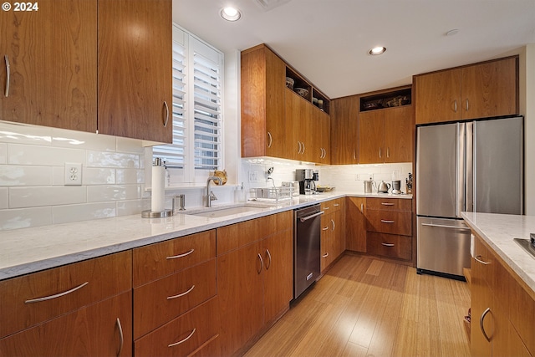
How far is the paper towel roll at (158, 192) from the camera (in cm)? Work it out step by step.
Edges: (158, 165), (157, 212)
True span ≈ 29.7 cm
Apparent span = √((158 - 157)² + (212 - 165)²) = 47 px
Focal length ≈ 240 px
Distance = focal length · true span / apparent span = 240 · 29.7 / 47 = 151.7 cm
